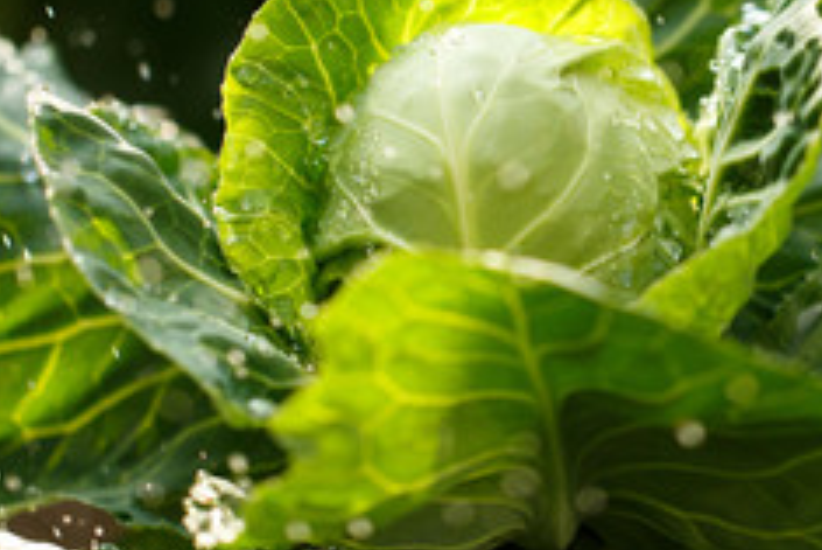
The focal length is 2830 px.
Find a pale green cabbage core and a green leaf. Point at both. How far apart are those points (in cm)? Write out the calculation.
Pale green cabbage core: at (512, 155), depth ≈ 92.4 cm
Green leaf: at (582, 436), depth ≈ 89.2 cm
Gap in the image plane ≈ 9.0 cm
Depth gap = 92.4 - 89.2 = 3.2 cm
Total distance = sqrt(gap in the image plane^2 + depth gap^2) = sqrt(9.0^2 + 3.2^2) = 9.6 cm
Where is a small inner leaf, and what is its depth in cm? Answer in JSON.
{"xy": [760, 141], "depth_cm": 94.3}
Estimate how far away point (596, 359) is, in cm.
84.6
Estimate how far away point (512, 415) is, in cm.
87.6
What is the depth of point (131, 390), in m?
1.015
